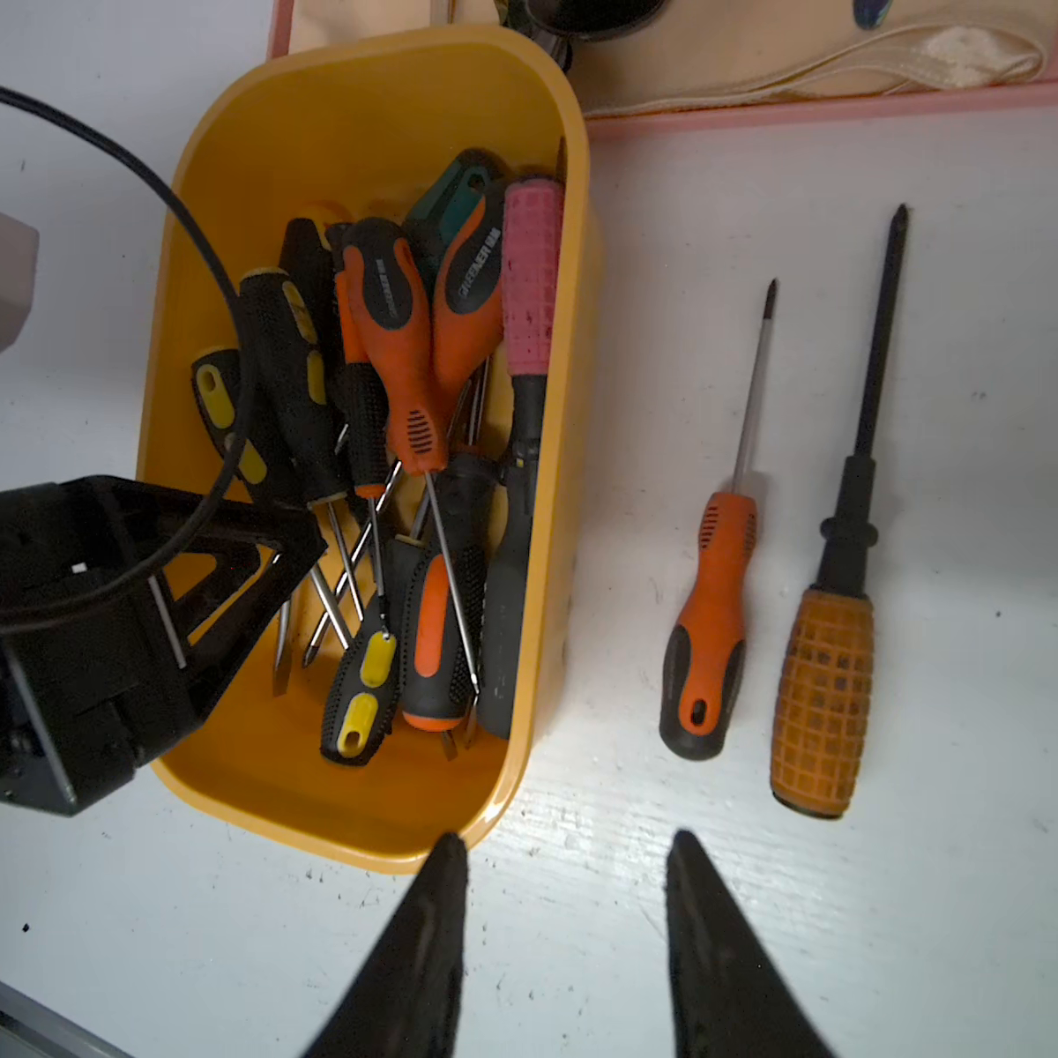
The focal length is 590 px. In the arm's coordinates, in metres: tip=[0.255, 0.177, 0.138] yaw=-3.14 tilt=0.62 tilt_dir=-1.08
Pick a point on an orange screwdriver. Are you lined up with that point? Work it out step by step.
Orange screwdriver: pixel (705, 644)
Going straight down, the gripper lands at: (662, 715)
Gap right in the picture ~ 0.014 m
Gap up in the picture ~ 0.022 m
Picture right, in the arm's axes = (cos(yaw), sin(yaw)) = (cos(-3.14), sin(-3.14)) = (-1.000, -0.002)
Picture up, in the arm's axes = (-sin(yaw), cos(yaw)) = (0.002, -1.000)
Move = gap right * picture right + gap up * picture up = 0.014 * (-1.000, -0.002) + 0.022 * (0.002, -1.000) = (-0.014, -0.022) m
New position = tip + move = (0.255, 0.177) + (-0.014, -0.022) = (0.241, 0.155) m
Distance to move = sqrt((-0.014)**2 + (-0.022)**2) = 0.026 m
Lined up (within 0.02 m)? 0.026 >= 0.02, so no
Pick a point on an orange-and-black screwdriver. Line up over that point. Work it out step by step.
Orange-and-black screwdriver: pixel (823, 681)
Going straight down, the gripper lands at: (662, 715)
Gap right in the picture ~ 0.048 m
Gap up in the picture ~ 0.013 m
Picture right, in the arm's axes = (cos(yaw), sin(yaw)) = (cos(-3.14), sin(-3.14)) = (-1.000, -0.002)
Picture up, in the arm's axes = (-sin(yaw), cos(yaw)) = (0.002, -1.000)
Move = gap right * picture right + gap up * picture up = 0.048 * (-1.000, -0.002) + 0.013 * (0.002, -1.000) = (-0.048, -0.013) m
New position = tip + move = (0.255, 0.177) + (-0.048, -0.013) = (0.207, 0.164) m
Distance to move = sqrt((-0.048)**2 + (-0.013)**2) = 0.050 m
Lined up before moving (within 0.02 m)? 0.050 >= 0.02, so no
